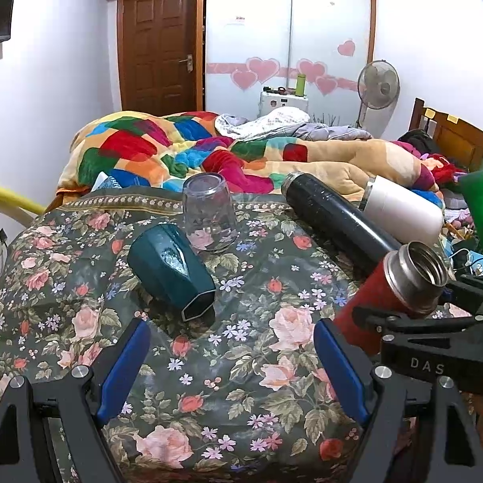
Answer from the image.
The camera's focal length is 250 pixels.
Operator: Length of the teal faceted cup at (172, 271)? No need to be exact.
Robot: about 4 inches
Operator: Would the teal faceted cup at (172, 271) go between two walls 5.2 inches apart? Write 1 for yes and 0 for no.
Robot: 1
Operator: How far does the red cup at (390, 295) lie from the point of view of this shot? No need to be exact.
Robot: about 5 inches
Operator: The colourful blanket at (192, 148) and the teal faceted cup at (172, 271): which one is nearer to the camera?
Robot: the teal faceted cup
